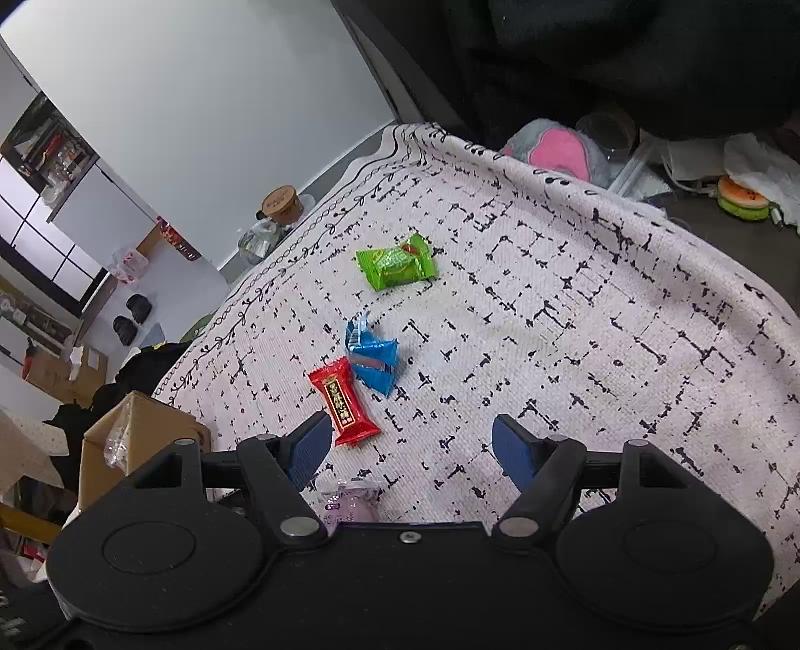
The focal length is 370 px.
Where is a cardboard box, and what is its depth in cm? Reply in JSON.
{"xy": [135, 430], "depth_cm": 24.4}
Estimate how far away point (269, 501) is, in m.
0.063
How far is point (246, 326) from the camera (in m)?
0.379
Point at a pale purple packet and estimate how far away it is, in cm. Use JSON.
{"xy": [350, 503], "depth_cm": 22.0}
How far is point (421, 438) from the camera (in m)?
0.242
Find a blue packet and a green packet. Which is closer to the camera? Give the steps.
Blue packet: pixel (374, 359), depth ≈ 25.9 cm
Green packet: pixel (396, 261), depth ≈ 28.9 cm
Comparison: 25.9 < 28.9
Closer to the camera: blue packet
